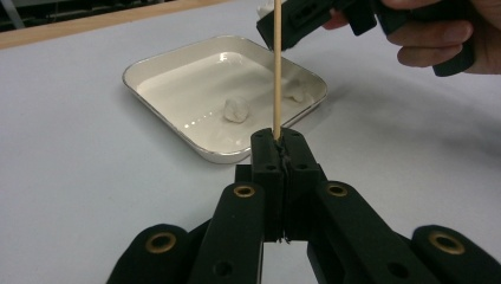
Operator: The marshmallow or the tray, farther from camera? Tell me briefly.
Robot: The tray is farther.
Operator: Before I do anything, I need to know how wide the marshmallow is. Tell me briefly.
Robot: I'd put it at 2.2 cm.
